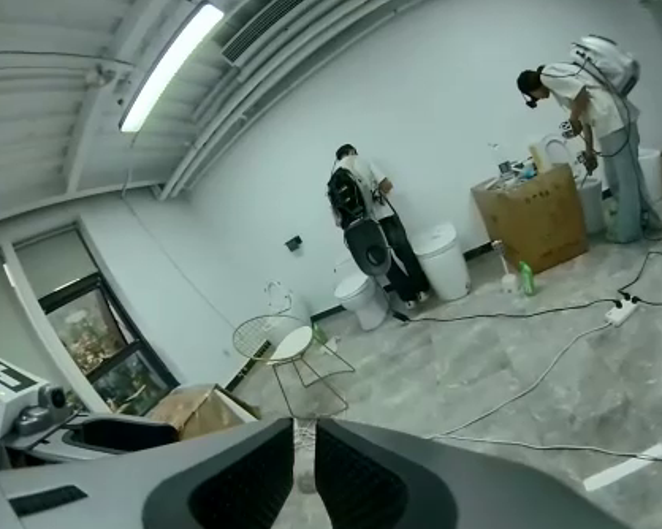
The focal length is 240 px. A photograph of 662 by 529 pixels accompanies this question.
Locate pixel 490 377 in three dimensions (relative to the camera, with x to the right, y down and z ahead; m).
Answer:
(0.814, 0.533, 1.011)

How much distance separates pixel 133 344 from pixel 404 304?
2.855m

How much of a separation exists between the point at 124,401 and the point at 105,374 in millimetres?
339

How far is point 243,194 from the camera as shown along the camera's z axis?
2.864 metres

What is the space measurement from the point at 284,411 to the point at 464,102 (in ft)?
10.387

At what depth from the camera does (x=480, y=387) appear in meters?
0.992

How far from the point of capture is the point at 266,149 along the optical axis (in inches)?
103.26

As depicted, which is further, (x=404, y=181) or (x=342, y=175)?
(x=404, y=181)

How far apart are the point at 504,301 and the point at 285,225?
2320mm

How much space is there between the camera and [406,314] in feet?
6.785

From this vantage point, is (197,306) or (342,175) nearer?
(342,175)

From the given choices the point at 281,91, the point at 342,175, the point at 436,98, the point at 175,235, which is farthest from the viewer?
the point at 175,235

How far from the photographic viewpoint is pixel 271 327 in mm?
2695

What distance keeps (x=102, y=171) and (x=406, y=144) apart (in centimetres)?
313.7

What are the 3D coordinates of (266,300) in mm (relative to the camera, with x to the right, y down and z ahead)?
(-825, 452, 2966)

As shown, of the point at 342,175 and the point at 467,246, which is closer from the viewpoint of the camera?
the point at 342,175

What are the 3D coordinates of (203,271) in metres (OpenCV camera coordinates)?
(-1.628, 0.058, 2.806)

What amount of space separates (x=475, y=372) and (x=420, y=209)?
1735 millimetres

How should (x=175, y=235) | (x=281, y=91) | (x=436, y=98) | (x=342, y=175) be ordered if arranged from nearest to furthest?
(x=342, y=175) → (x=436, y=98) → (x=281, y=91) → (x=175, y=235)

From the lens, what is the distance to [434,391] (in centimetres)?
112.4

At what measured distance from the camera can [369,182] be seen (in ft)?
6.338

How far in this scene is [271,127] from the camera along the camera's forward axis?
252.7cm

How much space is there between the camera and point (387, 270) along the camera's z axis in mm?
1886
